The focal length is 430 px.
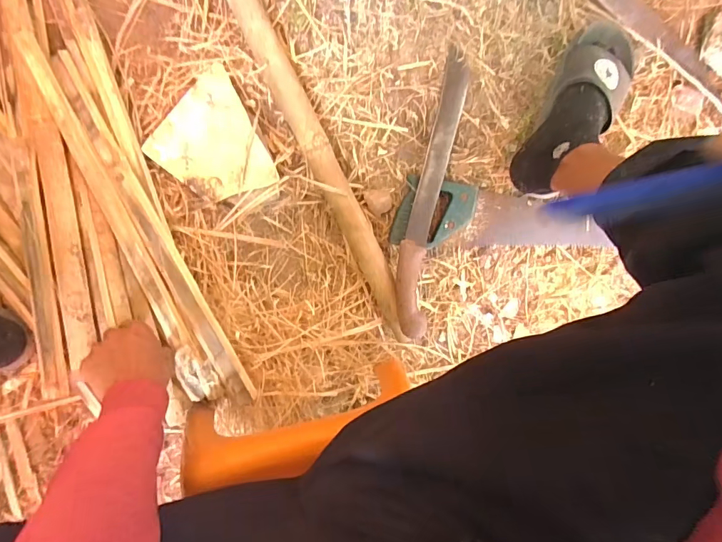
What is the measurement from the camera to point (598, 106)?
1.826 ft

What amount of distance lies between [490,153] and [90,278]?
56.6cm

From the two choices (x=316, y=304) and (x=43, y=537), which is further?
(x=316, y=304)

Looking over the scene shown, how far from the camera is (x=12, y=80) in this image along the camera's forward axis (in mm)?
546

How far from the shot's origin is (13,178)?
0.536 metres

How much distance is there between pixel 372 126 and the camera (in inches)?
24.12

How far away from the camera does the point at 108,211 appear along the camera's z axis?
550mm

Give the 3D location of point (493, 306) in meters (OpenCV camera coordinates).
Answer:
(0.211, 0.056, 0.684)

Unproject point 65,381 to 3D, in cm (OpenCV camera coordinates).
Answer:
(-36.9, 13.9, 53.7)

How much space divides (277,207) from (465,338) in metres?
0.359

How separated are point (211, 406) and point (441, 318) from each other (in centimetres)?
35.7

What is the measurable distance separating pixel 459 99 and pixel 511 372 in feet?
1.400

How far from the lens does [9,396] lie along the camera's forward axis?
583mm

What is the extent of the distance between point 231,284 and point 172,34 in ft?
1.139

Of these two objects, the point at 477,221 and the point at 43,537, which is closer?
the point at 43,537

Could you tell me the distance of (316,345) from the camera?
62.3cm

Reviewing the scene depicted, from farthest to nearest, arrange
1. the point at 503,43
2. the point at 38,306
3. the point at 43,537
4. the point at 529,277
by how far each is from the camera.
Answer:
the point at 529,277
the point at 503,43
the point at 38,306
the point at 43,537

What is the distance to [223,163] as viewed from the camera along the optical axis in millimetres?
576

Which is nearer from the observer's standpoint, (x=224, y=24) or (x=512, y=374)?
(x=512, y=374)

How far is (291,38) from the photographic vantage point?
0.595 m

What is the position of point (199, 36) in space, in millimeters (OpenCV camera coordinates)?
(-219, -318, 581)

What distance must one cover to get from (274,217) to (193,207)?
109mm

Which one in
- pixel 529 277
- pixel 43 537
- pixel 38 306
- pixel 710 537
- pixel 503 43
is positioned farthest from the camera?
pixel 529 277
